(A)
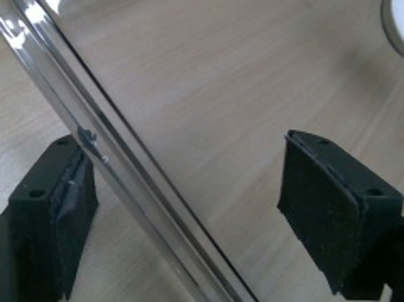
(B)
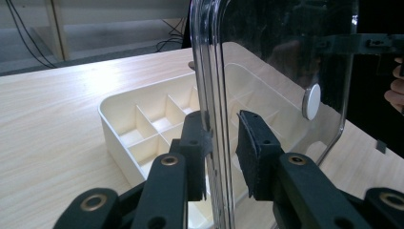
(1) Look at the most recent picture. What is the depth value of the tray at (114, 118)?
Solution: That's 0.295 meters.
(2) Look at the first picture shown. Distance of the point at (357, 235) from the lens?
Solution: About 0.073 meters from the camera.
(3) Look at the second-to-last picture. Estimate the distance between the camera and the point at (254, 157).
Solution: It's 0.144 meters away.
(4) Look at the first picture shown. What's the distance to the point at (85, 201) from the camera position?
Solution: That's 0.081 meters.
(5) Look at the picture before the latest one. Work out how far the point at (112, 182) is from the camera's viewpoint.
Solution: Somewhere near 0.113 meters.
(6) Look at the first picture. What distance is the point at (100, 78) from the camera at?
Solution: The depth is 0.125 meters.
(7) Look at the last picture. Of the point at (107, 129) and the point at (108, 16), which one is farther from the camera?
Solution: The point at (108, 16) is further away.
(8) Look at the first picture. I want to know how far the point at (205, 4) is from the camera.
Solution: 0.164 meters.
